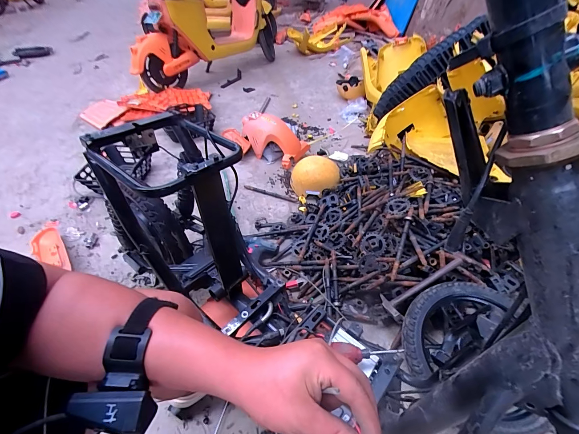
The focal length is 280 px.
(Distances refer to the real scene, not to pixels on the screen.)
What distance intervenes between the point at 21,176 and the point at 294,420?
183.3 cm

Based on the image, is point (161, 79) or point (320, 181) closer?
point (320, 181)

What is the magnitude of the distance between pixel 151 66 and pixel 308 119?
111.3 centimetres

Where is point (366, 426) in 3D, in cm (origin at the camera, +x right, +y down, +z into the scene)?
(6.0, 16.4, 22.1)

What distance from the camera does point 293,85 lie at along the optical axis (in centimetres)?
261.8

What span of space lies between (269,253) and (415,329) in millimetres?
544

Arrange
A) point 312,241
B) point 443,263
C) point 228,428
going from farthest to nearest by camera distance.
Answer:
point 312,241, point 443,263, point 228,428

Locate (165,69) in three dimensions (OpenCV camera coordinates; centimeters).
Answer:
(-89.3, -107.0, 203.9)

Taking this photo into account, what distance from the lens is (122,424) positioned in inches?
9.28

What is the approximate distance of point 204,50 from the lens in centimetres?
214.5

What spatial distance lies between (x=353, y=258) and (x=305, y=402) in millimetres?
808

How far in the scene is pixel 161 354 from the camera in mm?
260

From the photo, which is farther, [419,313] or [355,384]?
[419,313]

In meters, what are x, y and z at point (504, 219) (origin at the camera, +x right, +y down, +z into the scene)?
(0.148, 0.001, 0.193)

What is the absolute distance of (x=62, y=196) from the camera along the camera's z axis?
4.316 feet

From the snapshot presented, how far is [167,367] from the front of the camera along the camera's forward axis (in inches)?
10.12

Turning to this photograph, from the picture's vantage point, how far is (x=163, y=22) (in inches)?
70.47

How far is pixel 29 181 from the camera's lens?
4.596 feet

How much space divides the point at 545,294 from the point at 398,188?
101.5cm

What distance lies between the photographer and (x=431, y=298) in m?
0.826

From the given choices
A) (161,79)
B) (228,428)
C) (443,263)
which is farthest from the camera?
(161,79)

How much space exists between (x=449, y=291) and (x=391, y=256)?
0.195m

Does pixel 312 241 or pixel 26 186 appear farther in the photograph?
pixel 26 186
